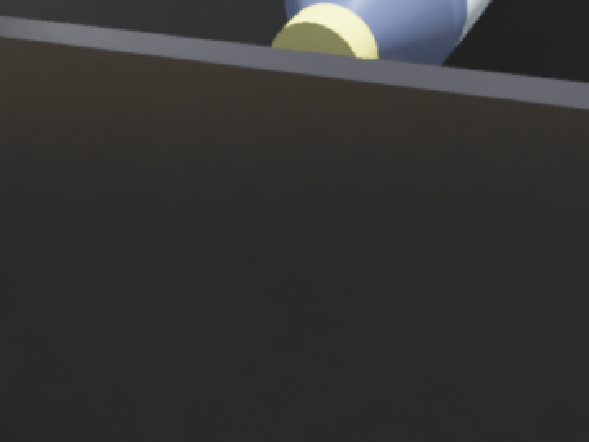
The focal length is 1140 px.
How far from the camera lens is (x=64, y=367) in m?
0.357

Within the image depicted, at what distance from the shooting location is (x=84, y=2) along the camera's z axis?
15.49 inches

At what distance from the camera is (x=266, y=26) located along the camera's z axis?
1.710ft

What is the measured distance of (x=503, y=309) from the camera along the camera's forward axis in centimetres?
27.2

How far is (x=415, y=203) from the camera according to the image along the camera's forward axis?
269 millimetres

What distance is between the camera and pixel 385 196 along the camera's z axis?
272 millimetres

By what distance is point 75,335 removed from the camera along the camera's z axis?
34.7cm
